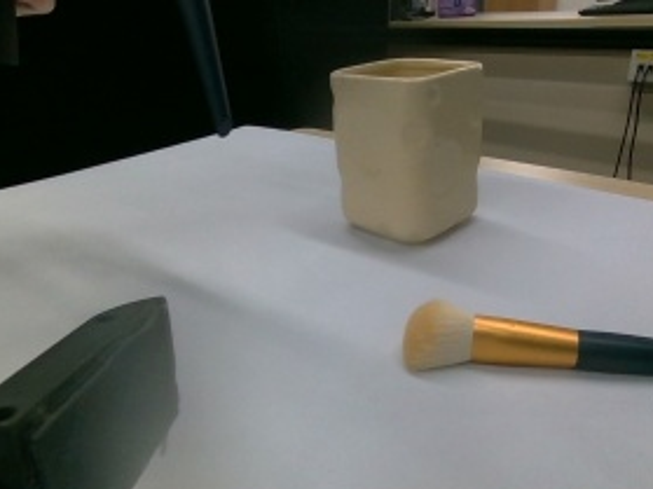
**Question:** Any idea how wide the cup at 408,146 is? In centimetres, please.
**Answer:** 9.6 centimetres

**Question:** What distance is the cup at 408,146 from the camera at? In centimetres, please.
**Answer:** 30.8 centimetres

